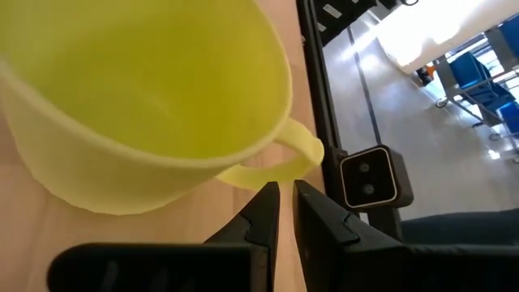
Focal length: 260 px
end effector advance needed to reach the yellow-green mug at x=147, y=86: 0.05 m.
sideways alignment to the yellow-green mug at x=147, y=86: 0.07 m to the left.
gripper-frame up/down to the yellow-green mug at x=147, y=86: 0.04 m up.
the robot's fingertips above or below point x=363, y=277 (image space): Above.
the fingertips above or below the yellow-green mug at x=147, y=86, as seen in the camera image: Below.
